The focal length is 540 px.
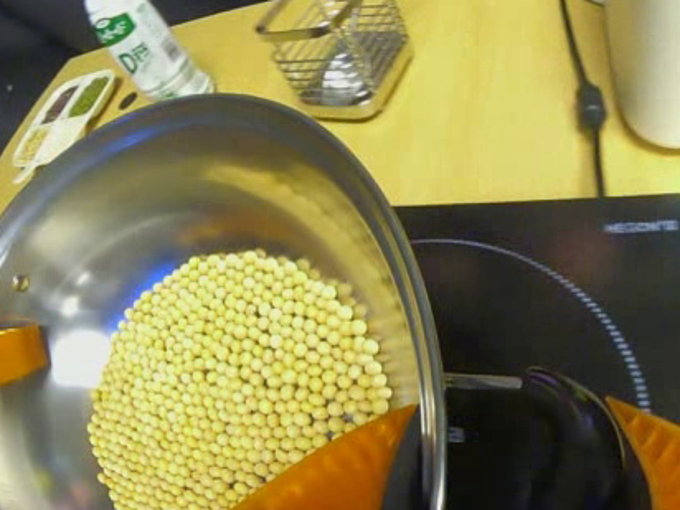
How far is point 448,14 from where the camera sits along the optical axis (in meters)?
0.463

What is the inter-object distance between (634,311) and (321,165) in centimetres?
14.9

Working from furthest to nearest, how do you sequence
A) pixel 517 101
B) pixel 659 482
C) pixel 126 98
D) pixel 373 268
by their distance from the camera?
pixel 126 98, pixel 517 101, pixel 373 268, pixel 659 482

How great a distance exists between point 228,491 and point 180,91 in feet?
1.424

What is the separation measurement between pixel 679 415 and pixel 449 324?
11.3cm

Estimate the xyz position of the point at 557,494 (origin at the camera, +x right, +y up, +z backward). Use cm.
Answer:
(4.2, -6.1, -9.9)

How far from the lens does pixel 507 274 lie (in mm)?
244

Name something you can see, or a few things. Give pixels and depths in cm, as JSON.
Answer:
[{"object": "flat black induction cooktop", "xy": [586, 281], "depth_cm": 22.2}, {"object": "pot", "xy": [192, 329], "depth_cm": 25.1}]

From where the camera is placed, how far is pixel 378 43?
394mm

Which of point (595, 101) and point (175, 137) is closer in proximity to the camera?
point (175, 137)

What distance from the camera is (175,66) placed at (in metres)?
0.488

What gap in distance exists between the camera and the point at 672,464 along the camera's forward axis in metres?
0.091

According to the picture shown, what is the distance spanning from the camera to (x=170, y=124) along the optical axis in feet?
0.735

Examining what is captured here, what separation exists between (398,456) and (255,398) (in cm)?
11.7

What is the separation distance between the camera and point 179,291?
0.870 feet

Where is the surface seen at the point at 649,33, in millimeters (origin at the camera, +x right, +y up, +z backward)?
(149, 125, -210)

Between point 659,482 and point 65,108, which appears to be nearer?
point 659,482

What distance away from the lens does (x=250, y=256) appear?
251 mm
